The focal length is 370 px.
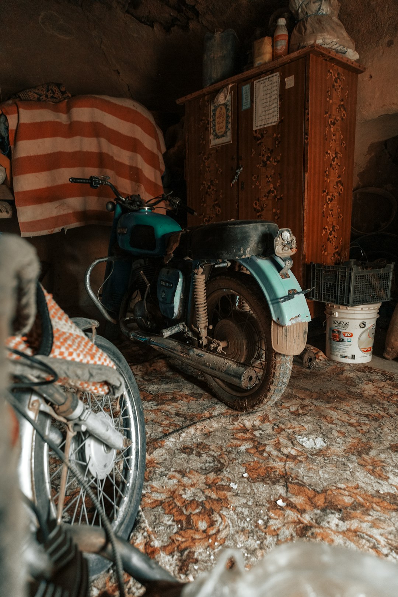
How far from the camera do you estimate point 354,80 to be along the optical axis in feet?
10.0

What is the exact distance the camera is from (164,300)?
222 centimetres

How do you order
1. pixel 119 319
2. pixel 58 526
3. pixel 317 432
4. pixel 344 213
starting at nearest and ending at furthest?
1. pixel 58 526
2. pixel 317 432
3. pixel 119 319
4. pixel 344 213

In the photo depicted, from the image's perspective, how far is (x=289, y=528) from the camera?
1224 mm

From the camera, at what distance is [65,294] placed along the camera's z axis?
13.3 feet

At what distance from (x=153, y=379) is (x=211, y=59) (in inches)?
115

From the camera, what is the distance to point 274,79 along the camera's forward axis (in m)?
2.99

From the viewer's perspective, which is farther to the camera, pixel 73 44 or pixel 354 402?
pixel 73 44

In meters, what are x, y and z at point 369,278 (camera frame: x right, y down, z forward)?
(1.22, -0.14, 2.68)

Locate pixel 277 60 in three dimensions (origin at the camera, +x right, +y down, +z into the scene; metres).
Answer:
(0.61, -1.83, 2.89)

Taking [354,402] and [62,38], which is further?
[62,38]

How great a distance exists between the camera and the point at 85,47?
4.27m

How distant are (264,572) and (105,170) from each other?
3586mm

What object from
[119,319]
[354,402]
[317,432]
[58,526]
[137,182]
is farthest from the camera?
[137,182]

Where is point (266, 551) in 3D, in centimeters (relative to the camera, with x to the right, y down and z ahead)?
(21, 77, 114)

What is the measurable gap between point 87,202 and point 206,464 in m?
2.77

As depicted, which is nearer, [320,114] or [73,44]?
[320,114]

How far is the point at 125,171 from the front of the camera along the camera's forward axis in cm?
373

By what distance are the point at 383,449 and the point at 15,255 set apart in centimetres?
170

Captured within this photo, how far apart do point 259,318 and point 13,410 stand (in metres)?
1.23

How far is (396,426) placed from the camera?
186cm

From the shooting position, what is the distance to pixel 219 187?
3570mm

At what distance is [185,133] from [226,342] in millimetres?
2643
